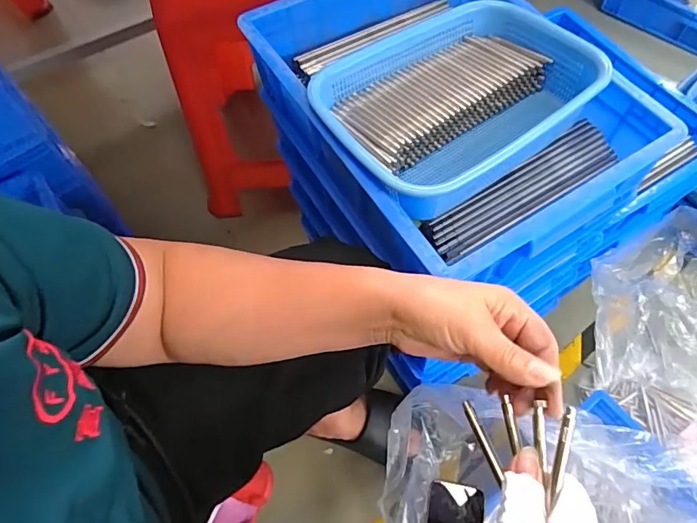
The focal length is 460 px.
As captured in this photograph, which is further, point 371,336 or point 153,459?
point 153,459

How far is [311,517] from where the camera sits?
734 millimetres

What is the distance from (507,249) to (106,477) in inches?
11.98

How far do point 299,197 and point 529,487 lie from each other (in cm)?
60.5

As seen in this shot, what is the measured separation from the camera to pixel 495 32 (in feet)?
1.716

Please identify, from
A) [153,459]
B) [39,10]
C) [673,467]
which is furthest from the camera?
[39,10]

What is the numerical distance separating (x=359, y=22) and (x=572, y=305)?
65.7cm

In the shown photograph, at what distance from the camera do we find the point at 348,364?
1.362 feet

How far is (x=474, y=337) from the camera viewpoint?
29.4cm

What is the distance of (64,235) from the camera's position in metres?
0.294

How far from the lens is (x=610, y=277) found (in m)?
0.759

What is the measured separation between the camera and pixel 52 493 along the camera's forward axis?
23.3cm

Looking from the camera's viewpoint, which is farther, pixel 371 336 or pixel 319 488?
pixel 319 488

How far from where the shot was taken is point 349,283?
331 millimetres

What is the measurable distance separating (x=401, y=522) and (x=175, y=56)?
29.50 inches

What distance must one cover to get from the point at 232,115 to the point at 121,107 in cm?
26.6

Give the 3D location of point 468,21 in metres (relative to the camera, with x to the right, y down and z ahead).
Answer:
(0.145, -0.287, 0.524)

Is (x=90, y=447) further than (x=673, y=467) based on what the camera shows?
No

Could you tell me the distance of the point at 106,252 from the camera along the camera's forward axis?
0.321 meters

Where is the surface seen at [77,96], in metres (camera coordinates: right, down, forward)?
(-0.659, -0.412, 1.199)

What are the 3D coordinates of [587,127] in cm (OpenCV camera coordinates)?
(27.0, -15.1, 48.7)

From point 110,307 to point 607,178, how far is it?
16.02 inches

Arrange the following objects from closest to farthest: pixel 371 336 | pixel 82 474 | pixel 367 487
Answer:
pixel 82 474 → pixel 371 336 → pixel 367 487
